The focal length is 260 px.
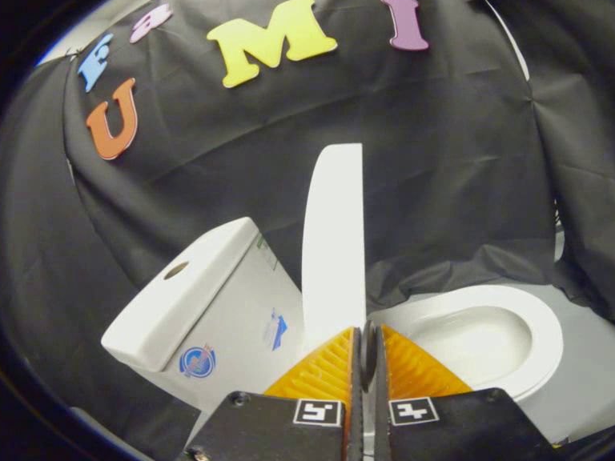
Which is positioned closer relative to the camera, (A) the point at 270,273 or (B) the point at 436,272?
(A) the point at 270,273

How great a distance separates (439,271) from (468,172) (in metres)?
0.531

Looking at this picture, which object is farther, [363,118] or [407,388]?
[363,118]

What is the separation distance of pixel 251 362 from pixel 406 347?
0.278 metres

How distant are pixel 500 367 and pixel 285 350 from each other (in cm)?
42.0

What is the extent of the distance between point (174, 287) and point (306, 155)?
731mm

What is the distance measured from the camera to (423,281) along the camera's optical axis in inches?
41.99

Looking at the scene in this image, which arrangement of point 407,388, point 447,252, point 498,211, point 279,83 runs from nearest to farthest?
1. point 407,388
2. point 279,83
3. point 498,211
4. point 447,252

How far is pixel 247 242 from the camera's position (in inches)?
18.04

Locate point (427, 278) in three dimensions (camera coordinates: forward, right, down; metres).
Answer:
(1.062, 0.533, 0.258)

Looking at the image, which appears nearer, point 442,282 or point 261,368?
point 261,368

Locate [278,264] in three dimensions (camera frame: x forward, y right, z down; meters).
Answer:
(0.538, -0.063, 0.081)

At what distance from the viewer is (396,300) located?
1.087 m

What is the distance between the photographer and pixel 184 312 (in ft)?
0.838

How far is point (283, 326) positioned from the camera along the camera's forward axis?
434 millimetres

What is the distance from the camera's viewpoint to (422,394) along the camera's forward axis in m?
0.069

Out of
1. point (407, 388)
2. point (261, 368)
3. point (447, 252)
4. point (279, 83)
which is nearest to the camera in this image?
point (407, 388)

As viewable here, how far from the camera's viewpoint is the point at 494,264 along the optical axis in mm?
960

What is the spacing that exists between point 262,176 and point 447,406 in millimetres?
937

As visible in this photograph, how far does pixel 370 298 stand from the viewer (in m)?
1.117

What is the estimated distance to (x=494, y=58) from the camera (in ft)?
1.789

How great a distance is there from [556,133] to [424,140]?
529 mm

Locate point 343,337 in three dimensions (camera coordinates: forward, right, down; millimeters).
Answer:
(128, 17, 66)
